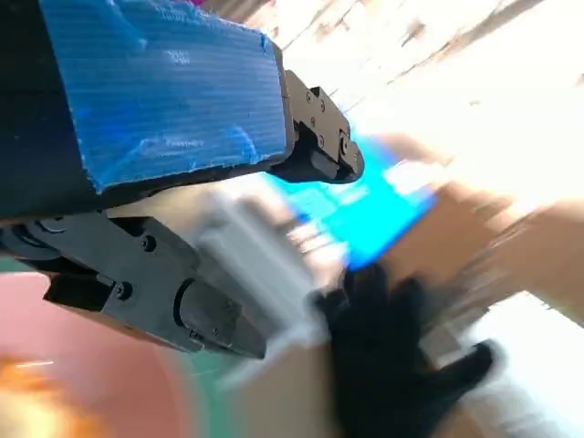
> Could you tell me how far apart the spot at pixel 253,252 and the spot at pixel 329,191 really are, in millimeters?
488 millimeters
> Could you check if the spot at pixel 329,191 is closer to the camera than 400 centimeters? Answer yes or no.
yes
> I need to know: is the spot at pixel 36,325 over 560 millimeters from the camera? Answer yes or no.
no
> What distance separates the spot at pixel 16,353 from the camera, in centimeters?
28.6 centimeters
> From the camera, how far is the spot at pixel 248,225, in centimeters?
122.0 centimeters
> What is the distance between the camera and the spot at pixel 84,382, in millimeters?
320 millimeters
